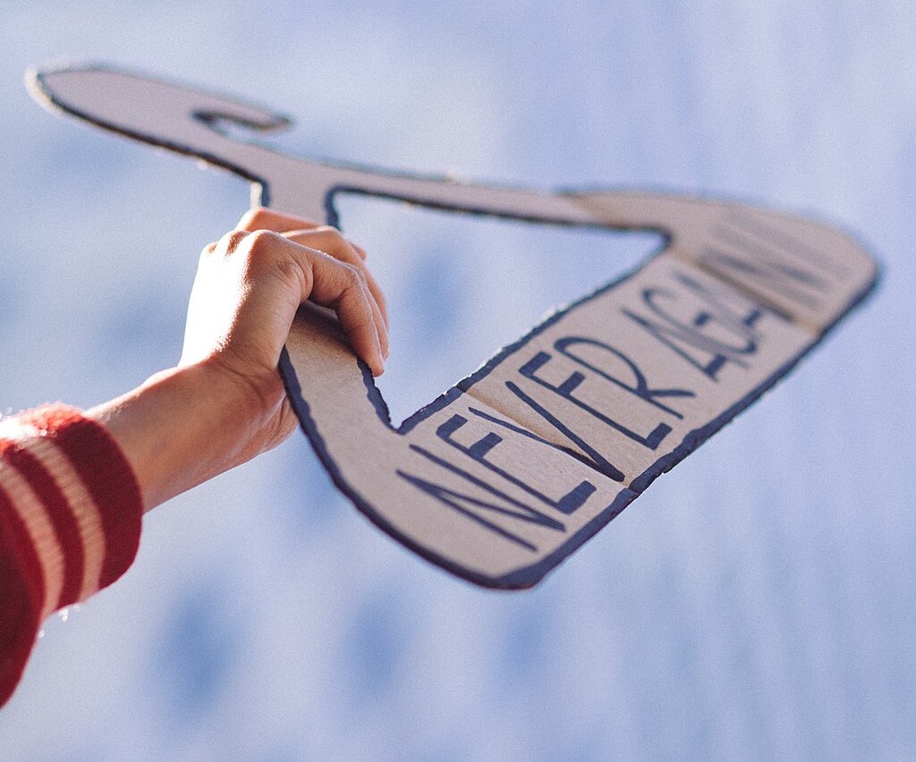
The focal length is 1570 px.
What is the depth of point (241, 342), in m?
0.602
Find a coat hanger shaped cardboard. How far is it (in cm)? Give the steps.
Pixel: (548, 380)
Opposite edges: (36, 91), (748, 406)
Size in the image = √((748 − 36)² + (406 − 91)²) = 779 px
Physical size ≈ 37.0 cm
Depth = focal length × physical size / size in the image = 1570 × 37.0 / 779 = 74.6 cm
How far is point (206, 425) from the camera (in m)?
0.589
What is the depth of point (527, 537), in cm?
57.8
